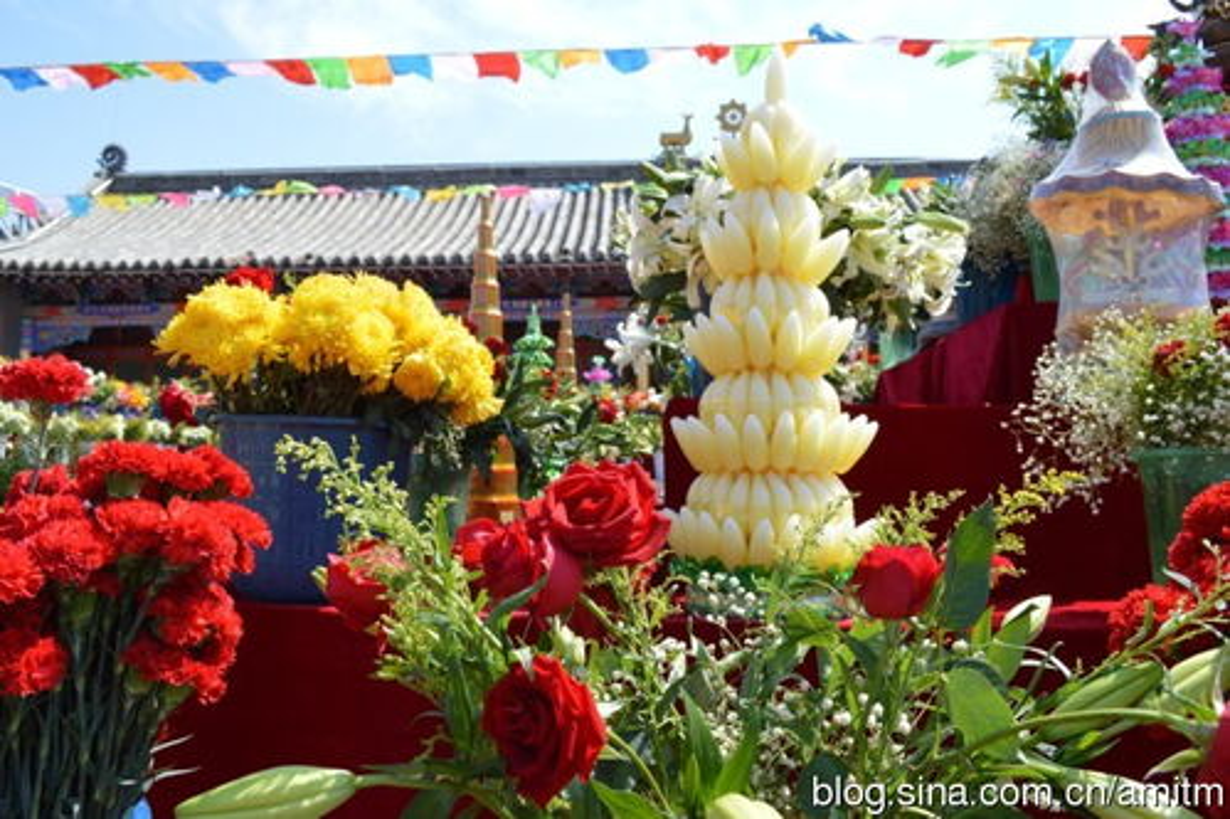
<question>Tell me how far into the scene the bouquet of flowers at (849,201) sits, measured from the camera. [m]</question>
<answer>approx. 2.70 meters</answer>
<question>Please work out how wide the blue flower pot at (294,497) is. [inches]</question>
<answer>approx. 9 inches</answer>
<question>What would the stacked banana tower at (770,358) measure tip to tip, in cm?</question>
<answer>approx. 65 centimeters</answer>
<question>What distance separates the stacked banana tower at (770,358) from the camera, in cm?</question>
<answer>approx. 238 centimeters</answer>
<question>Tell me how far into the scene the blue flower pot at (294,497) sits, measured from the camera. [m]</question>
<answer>approx. 2.28 meters</answer>
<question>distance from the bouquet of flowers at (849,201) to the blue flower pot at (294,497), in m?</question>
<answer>approx. 0.95 meters</answer>
